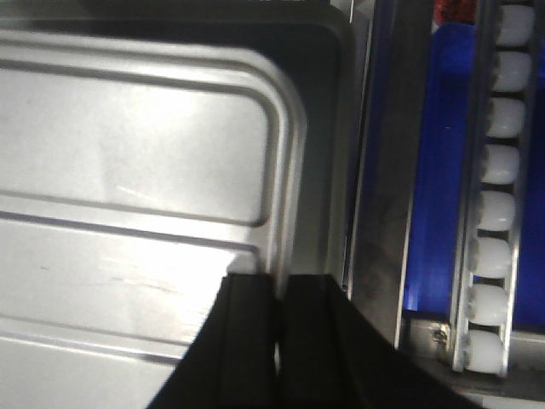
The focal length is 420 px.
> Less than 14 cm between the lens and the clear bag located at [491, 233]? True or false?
I can't answer that: there isn't a clear bag in the photo.
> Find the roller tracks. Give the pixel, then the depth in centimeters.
[498, 214], 29.6 cm
